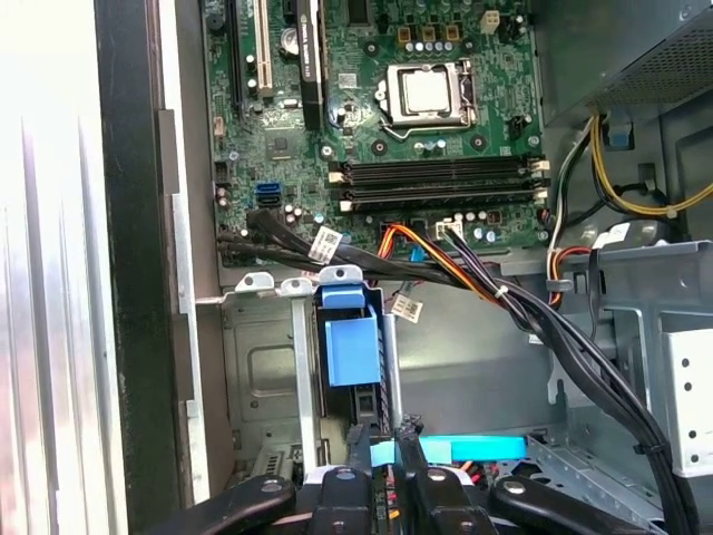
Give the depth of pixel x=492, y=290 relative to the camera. 27.0 cm.
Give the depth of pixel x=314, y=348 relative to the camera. 18.0 cm.
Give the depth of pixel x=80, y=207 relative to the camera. 31.9 cm.
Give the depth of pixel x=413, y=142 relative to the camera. 32.6 cm.
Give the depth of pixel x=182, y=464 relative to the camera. 15.6 cm.
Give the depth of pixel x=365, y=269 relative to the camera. 25.8 cm.
